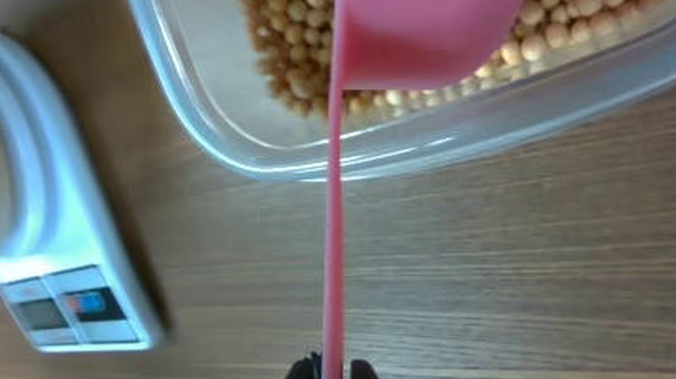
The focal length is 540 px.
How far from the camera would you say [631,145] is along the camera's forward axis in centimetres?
16.8

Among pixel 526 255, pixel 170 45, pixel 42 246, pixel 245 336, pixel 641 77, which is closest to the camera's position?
pixel 641 77

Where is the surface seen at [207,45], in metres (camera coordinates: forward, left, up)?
(0.169, 0.041, 0.045)

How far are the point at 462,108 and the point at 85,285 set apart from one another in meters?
0.286

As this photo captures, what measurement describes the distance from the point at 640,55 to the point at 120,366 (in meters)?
0.376

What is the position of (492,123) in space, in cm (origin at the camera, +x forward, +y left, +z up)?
(12.1, -3.5, 1.5)

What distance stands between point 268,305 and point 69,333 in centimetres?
17.9

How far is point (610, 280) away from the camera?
0.601 ft

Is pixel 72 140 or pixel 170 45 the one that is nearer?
pixel 170 45

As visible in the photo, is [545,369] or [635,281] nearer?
[635,281]

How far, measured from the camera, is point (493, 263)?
20.4 cm

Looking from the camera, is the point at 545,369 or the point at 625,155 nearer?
the point at 625,155

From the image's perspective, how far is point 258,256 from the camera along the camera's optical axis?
0.271 metres

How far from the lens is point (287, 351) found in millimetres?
280

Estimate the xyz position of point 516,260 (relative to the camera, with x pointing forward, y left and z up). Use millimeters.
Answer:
(199, -66, -26)

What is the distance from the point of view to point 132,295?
317 millimetres

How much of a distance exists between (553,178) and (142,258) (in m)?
0.242

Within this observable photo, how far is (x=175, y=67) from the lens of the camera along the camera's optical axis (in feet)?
0.530

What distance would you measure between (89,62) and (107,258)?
0.366ft

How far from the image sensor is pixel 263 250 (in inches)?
10.53

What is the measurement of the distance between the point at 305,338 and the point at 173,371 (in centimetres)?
12.2

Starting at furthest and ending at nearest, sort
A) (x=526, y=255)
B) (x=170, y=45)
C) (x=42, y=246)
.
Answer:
(x=42, y=246), (x=526, y=255), (x=170, y=45)

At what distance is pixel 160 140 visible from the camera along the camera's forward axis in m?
0.285
